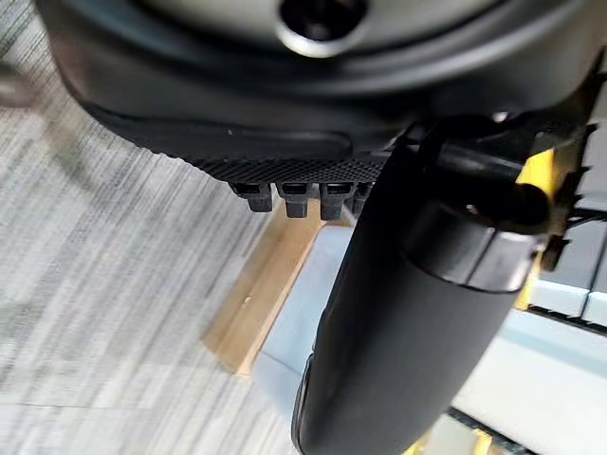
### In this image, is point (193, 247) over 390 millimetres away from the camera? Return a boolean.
true

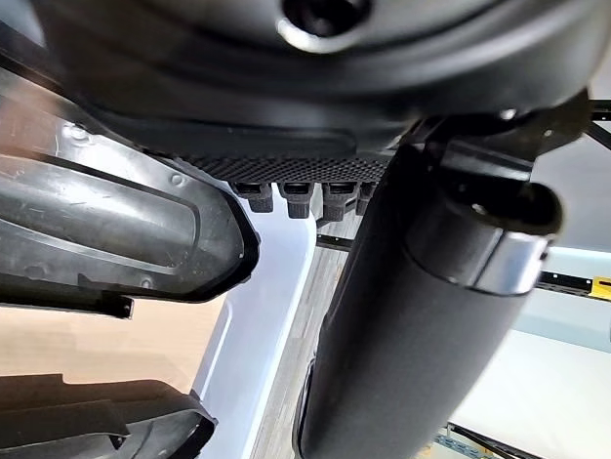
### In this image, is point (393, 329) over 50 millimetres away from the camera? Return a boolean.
true

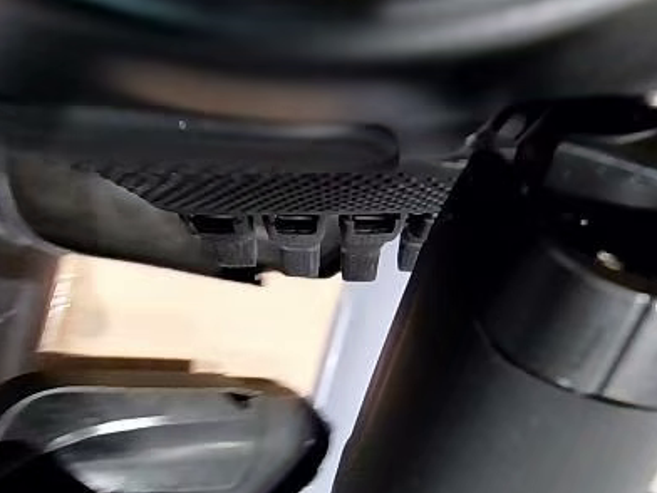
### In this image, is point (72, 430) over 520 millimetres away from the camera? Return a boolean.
false

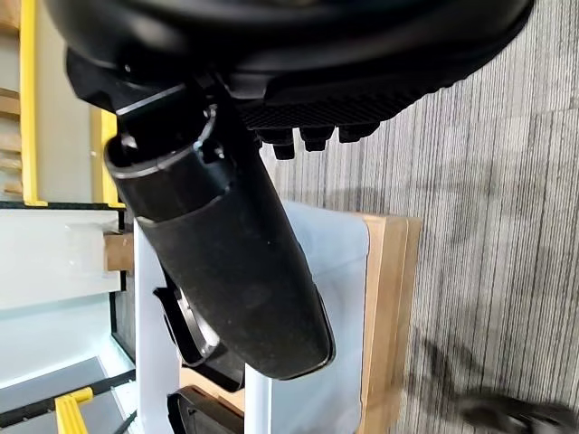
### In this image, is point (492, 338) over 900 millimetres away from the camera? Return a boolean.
false

